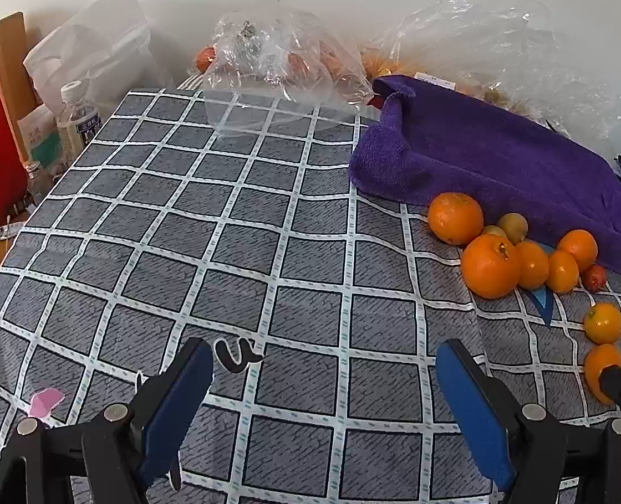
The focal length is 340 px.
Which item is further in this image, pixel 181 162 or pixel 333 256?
pixel 181 162

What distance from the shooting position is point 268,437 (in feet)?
0.443

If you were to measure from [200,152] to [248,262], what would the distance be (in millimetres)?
130

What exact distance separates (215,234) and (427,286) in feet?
0.449

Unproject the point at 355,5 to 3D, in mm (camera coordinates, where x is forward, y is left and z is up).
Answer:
(417, -64, 376)

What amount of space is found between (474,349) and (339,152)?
0.193m

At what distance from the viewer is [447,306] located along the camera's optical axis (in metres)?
0.193

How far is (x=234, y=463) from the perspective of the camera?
4.95 inches

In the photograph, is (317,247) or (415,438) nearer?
(415,438)

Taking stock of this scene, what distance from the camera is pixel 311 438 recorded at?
136mm

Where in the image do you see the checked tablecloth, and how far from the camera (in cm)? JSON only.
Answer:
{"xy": [230, 256], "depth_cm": 19.9}

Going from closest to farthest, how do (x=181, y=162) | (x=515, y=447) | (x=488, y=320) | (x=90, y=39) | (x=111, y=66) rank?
(x=515, y=447) < (x=488, y=320) < (x=181, y=162) < (x=90, y=39) < (x=111, y=66)

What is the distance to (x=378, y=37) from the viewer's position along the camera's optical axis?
409mm

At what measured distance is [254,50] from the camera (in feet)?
1.072

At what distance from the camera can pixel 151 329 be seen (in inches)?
6.24

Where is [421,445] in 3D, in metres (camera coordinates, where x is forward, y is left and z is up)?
(0.135, -0.051, -0.090)

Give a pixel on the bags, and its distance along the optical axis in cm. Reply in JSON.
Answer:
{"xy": [495, 39], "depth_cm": 38.1}

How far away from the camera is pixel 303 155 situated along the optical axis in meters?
0.283

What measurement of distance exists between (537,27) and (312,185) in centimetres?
49.1
